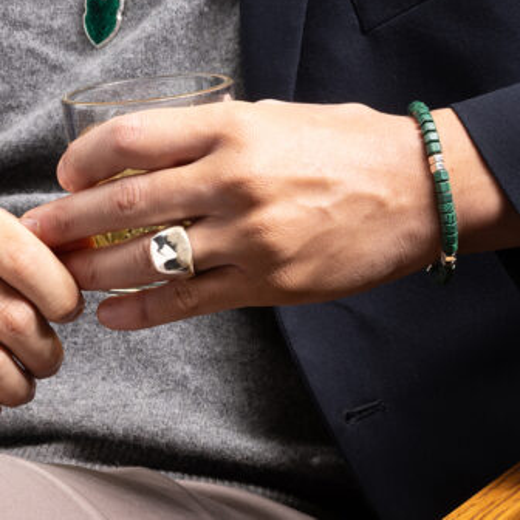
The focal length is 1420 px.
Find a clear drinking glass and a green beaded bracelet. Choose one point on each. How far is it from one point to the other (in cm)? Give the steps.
Clear drinking glass: pixel (133, 101), depth: about 54.9 cm
Green beaded bracelet: pixel (441, 194), depth: about 55.5 cm
Difference across the image: about 12.5 cm
Depth difference = 55.5 - 54.9 = 0.6 cm
Distance = sqrt(difference across the image^2 + depth difference^2) = sqrt(12.5^2 + 0.6^2) = 12.5 cm
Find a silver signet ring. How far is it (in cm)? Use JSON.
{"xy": [172, 251], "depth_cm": 52.7}
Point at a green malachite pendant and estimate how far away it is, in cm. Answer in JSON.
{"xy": [102, 16], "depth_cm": 72.6}
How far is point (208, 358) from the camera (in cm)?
67.7
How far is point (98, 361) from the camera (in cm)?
68.8
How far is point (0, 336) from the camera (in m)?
0.565
